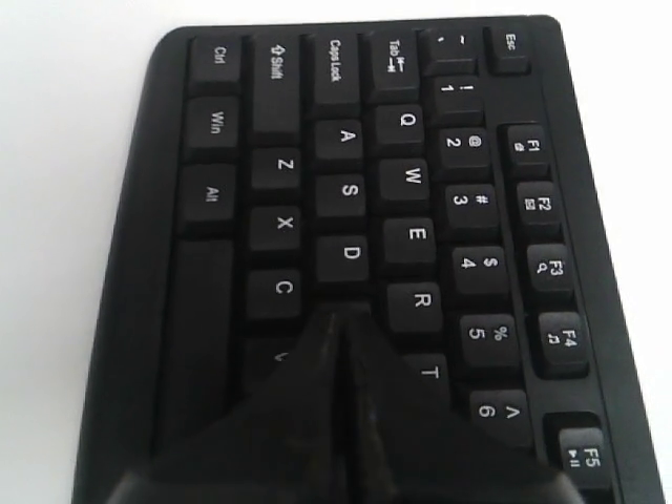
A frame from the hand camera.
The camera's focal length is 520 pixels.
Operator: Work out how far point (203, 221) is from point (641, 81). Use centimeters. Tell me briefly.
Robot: Just about 15.4 centimeters.
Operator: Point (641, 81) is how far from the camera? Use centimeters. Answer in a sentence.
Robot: Point (641, 81) sits about 17.9 centimeters away.
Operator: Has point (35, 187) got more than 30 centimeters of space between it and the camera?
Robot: no
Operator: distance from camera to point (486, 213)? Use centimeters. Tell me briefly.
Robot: Depth: 14.7 centimeters.
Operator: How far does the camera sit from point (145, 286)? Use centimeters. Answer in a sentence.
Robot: I'd say 14.3 centimeters.
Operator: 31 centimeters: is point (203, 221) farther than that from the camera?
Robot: no
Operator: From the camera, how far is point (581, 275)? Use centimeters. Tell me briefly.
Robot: 14.3 centimeters.
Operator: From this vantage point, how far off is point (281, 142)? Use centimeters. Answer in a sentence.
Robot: That's 15.7 centimeters.
